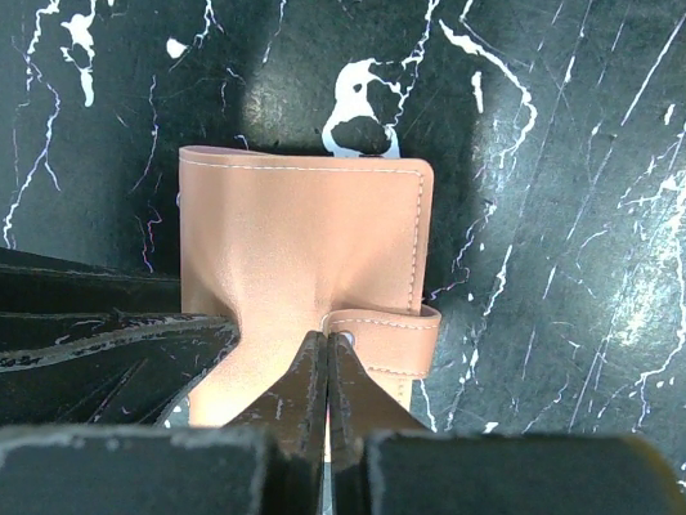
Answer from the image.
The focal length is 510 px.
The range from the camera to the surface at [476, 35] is 0.142 metres.
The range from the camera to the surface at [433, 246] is 0.161 metres.
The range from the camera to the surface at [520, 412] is 0.175 metres.
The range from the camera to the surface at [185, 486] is 0.031 metres.
